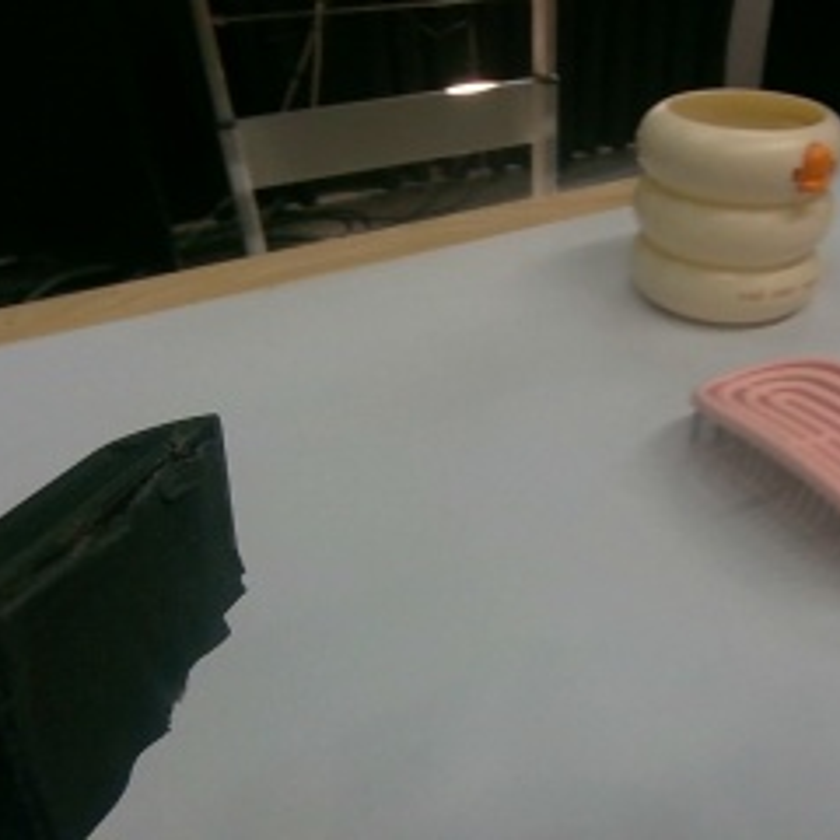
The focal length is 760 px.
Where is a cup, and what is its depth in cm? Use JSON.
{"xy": [743, 148], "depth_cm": 34.4}
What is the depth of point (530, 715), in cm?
21.8
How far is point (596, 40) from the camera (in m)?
2.07
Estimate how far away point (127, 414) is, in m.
0.34
